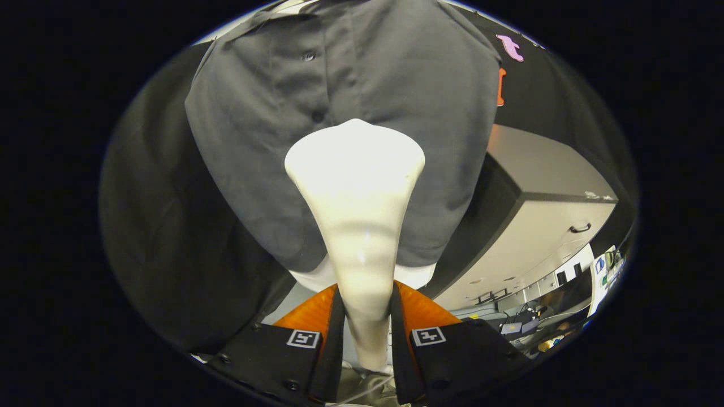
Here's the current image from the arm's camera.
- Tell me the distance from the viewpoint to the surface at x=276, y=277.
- Looks like 103.1 centimetres.
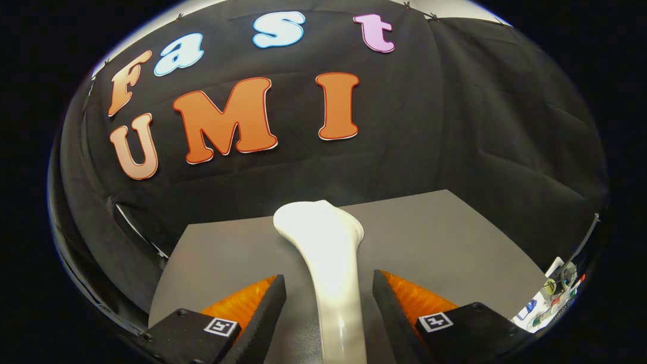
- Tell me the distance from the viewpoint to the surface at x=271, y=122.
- Looks like 70.9 centimetres.
